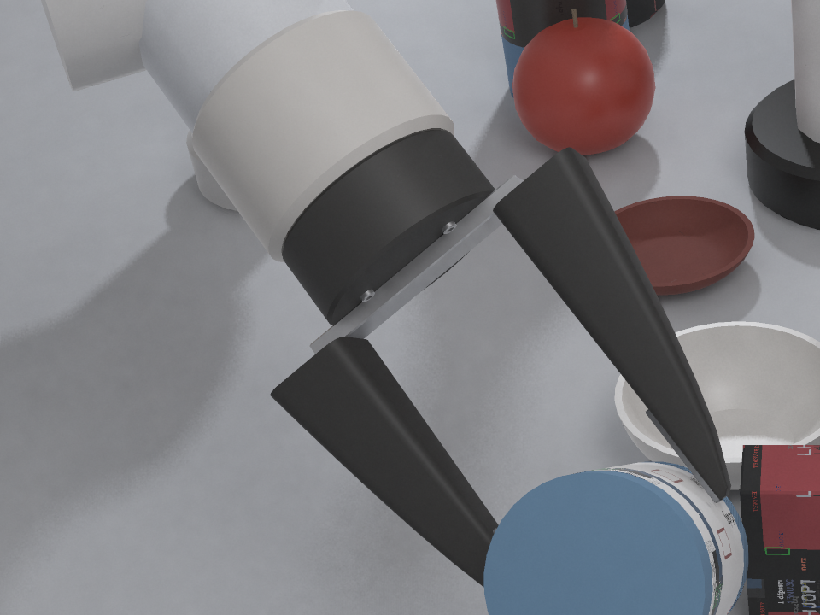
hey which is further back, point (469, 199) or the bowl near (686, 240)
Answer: The bowl near (686, 240)
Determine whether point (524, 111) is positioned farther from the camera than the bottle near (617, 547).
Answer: Yes
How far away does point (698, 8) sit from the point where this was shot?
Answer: 103.6 cm
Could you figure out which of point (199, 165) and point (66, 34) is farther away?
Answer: Point (199, 165)
